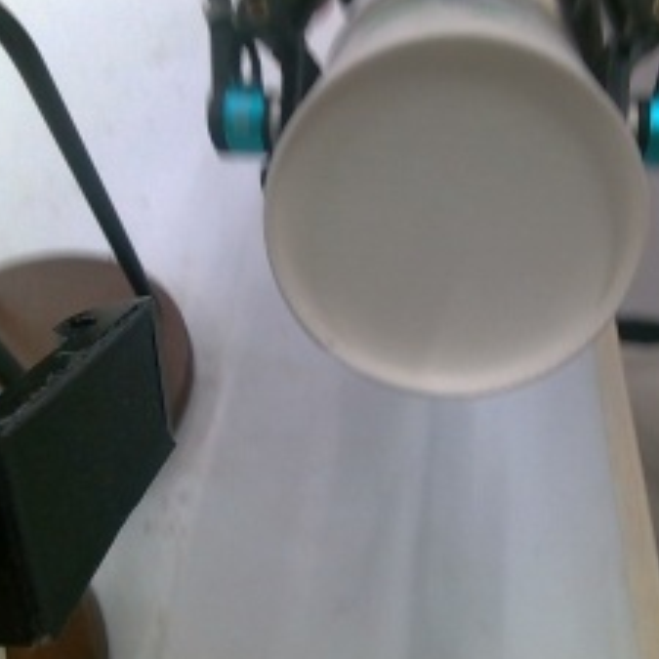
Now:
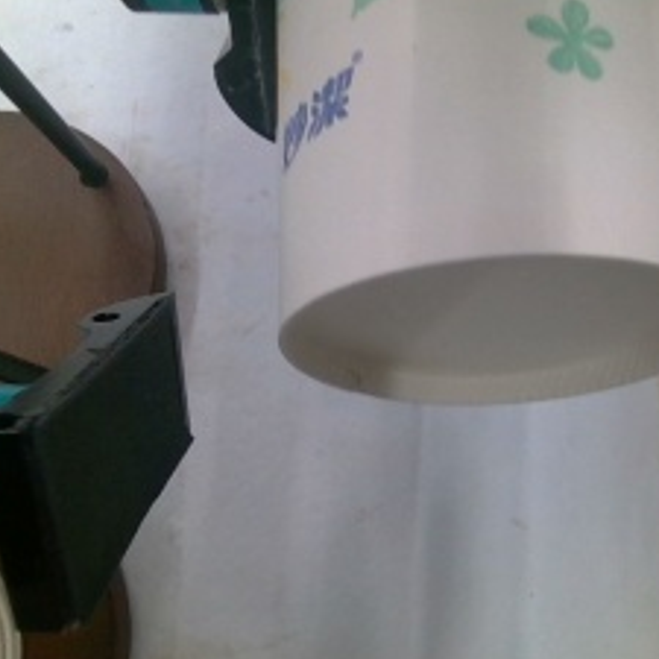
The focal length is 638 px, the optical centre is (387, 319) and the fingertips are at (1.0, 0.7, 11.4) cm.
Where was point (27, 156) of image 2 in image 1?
[97, 286]
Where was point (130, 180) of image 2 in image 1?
[175, 309]
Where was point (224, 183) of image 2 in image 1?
[248, 317]
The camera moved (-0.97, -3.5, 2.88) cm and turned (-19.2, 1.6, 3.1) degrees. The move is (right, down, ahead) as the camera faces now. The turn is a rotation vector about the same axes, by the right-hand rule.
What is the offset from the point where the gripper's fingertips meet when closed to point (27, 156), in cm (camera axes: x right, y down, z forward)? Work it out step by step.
Match in image 1: (97, 286)
Lens distortion: small
Corrected for the turn = (97, 286) rotated by (19.2, -1.6, -3.1) degrees = (45, 76)
Shift in y = 76 - 156 = -80 px
Pixels from centre = 76 - 319 = -243 px
Depth = (focal length * move down - pixels from centre * move ahead) / shift = (638 * (-3.5) - (-243) * 2.88) / (-80) = (-2233 - (-699.84)) / (-80) = -1533.16 / (-80) = 19.2 cm
Right of the camera = (x - centre x) * depth / focal length = (27 - 387) * 19.2 / 638 = -10.8 cm
Down from the camera = (y - centre y) * depth / focal length = (156 - 319) * 19.2 / 638 = -4.9 cm
From the fingertips = (right, down, depth) - fingertips = (-10.8, -4.9, 19.2) - (1.0, 0.7, 11.4) = (-11.8, -5.6, 7.8) cm
Would closing now pinch that exact spot? no
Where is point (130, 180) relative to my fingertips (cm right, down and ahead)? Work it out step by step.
Match in image 1: (175, 309)
Lens distortion: small
Corrected for the turn = (175, 309) rotated by (19.2, -1.6, -3.1) degrees = (135, 98)
Shift in y = 98 - 180 = -82 px
Pixels from centre = 98 - 319 = -221 px
Depth = (focal length * move down - pixels from centre * move ahead) / shift = (638 * (-3.5) - (-221) * 2.88) / (-82) = (-2233 - (-636.48)) / (-82) = -1596.52 / (-82) = 19.5 cm
Right of the camera = (x - centre x) * depth / focal length = (130 - 387) * 19.5 / 638 = -7.9 cm
Down from the camera = (y - centre y) * depth / focal length = (180 - 319) * 19.5 / 638 = -4.2 cm
From the fingertips = (right, down, depth) - fingertips = (-7.9, -4.2, 19.5) - (1.0, 0.7, 11.4) = (-8.9, -4.9, 8.1) cm
Would closing now pinch that exact spot? no
